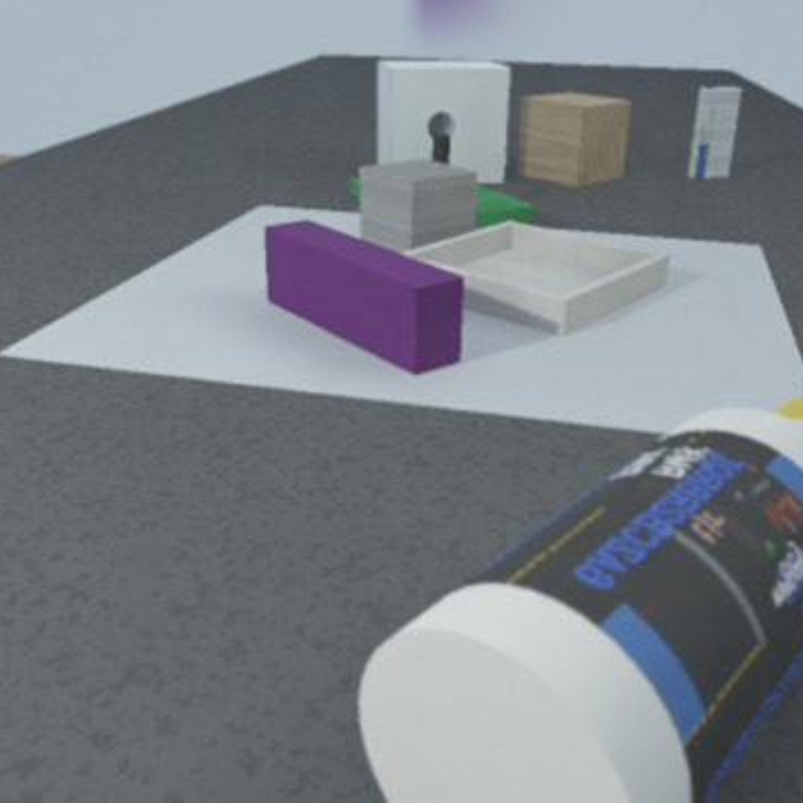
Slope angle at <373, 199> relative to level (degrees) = 90
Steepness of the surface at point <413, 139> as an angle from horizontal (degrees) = 90
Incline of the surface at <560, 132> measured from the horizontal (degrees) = 90
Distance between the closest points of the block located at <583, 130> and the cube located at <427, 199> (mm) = 190
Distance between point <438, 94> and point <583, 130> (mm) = 107
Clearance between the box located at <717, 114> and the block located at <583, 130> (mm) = 54
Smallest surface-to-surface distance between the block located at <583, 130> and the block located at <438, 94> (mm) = 20
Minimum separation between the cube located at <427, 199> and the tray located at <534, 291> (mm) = 10
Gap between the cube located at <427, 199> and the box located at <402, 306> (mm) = 67
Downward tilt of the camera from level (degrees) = 25
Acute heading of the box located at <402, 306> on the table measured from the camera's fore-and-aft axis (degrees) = 38
